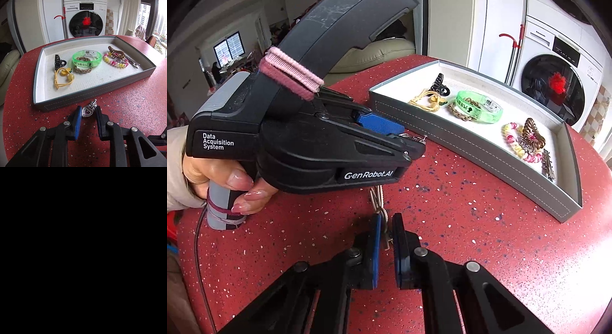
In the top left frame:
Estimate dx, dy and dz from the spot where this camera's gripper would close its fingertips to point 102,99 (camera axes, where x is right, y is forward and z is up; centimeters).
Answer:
(2.5, 1.0, 1.3)

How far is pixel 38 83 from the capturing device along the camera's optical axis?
0.14m

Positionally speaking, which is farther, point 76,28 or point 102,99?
point 76,28

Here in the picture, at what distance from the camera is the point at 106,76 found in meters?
0.17

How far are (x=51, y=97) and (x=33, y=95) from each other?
4.2cm

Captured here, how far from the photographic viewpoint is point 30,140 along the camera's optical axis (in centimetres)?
4.7

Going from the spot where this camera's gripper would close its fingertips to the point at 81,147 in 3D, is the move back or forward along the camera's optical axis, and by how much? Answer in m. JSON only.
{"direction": "back", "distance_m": 0.039}

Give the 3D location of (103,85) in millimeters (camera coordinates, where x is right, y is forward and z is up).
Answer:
(31, 118, -4)

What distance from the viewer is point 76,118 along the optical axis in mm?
88

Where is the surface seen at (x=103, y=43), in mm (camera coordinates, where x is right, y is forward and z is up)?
(76, 283, 162)

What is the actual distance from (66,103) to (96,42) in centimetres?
25.4

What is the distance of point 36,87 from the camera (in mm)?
125

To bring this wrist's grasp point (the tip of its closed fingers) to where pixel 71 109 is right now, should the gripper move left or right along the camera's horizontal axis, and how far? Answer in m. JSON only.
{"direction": "left", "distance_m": 0.030}

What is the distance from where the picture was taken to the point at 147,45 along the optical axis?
33.5 cm

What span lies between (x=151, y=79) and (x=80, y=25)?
1.11m

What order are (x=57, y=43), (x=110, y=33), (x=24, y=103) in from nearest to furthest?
(x=24, y=103)
(x=57, y=43)
(x=110, y=33)

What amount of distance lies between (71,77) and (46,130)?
112 millimetres

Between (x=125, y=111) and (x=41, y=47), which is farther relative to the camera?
(x=41, y=47)

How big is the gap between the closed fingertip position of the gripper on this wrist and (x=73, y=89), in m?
0.05

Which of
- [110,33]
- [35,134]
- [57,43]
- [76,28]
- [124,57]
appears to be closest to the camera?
[35,134]

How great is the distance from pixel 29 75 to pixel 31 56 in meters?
0.14

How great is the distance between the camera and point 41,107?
0.353ft

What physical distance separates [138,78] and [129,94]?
0.05 meters

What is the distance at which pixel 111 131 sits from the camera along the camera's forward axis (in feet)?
0.21

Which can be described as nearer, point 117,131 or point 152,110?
point 117,131

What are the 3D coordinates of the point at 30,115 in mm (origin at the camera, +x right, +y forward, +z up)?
(-108, 123, -62)

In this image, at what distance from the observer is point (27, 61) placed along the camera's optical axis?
0.26m
